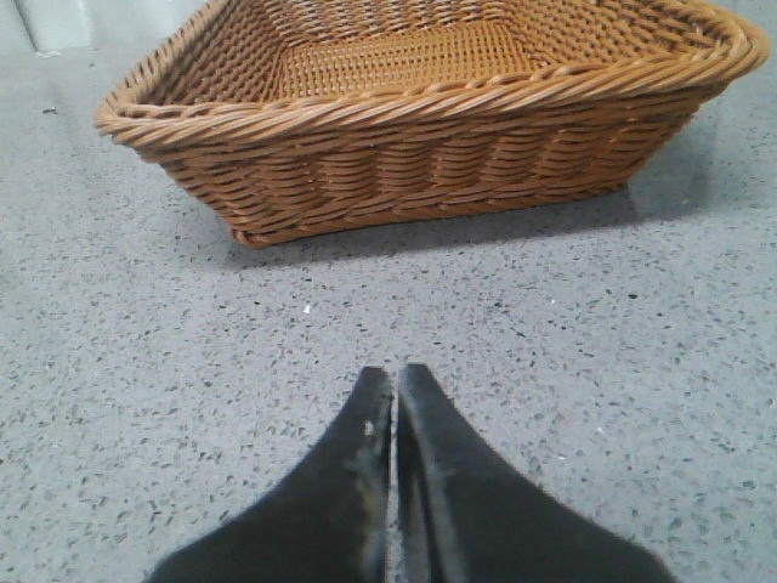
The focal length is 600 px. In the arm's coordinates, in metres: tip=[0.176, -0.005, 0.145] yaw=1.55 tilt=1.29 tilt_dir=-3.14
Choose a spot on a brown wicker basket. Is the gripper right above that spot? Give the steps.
Brown wicker basket: pixel (425, 135)
Spot straight below the gripper: (399, 551)
Error right in the image ≈ 0.015 m
Error up in the image ≈ 0.119 m
Image right, in the arm's axes = (cos(yaw), sin(yaw)) = (cos(1.55), sin(1.55)) = (0.021, 1.000)
Image up, in the arm's axes = (-sin(yaw), cos(yaw)) = (-1.000, 0.021)
Move = error right × image right + error up × image up = 0.015 × (0.021, 1.000) + 0.119 × (-1.000, 0.021) = (-0.119, 0.017) m
Target = tip + move = (0.176, -0.005) + (-0.119, 0.017) = (0.057, 0.012) m
Length of the move = √((-0.119)² + 0.017²) = 0.120 m
Lined up (within 0.02 m)? 0.120 ≥ 0.02, so no
